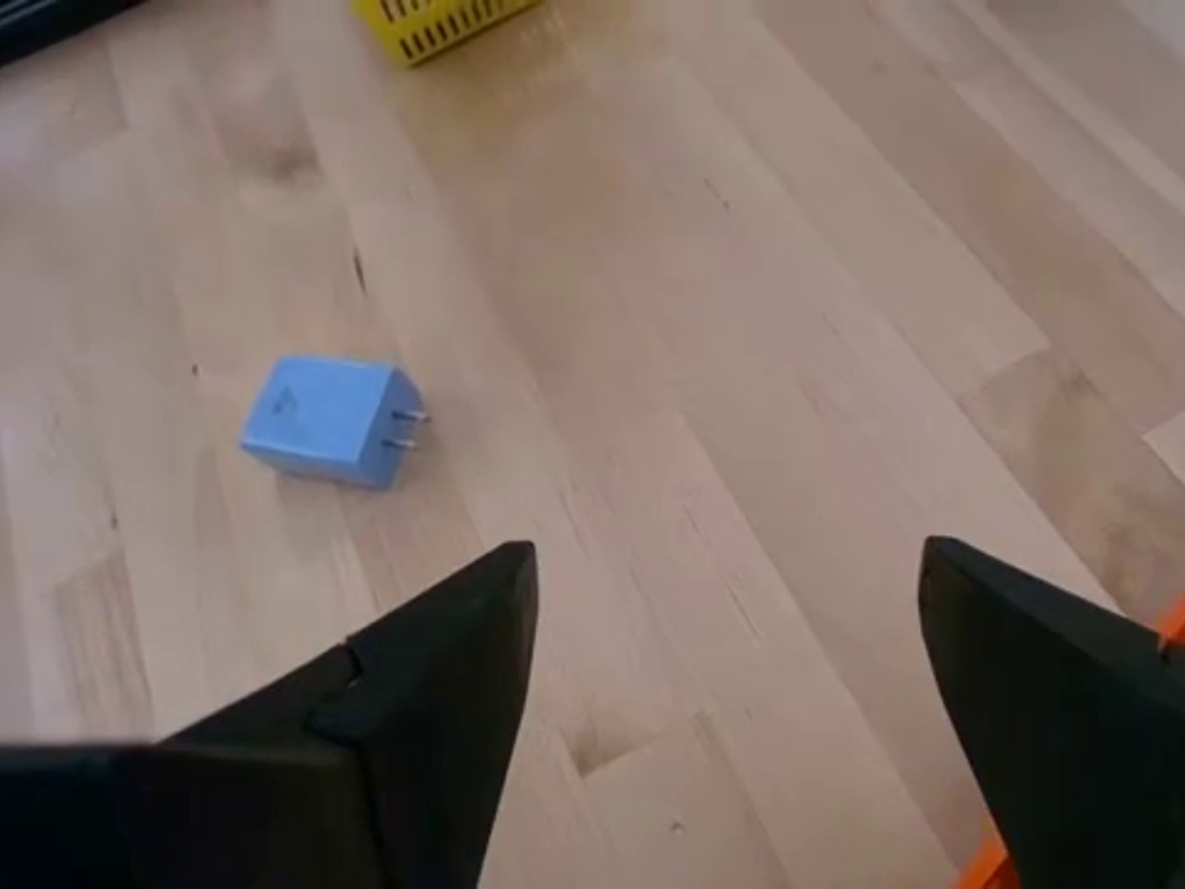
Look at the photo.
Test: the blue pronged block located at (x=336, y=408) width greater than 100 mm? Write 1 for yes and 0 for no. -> 0
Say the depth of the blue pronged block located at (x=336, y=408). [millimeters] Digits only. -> 317
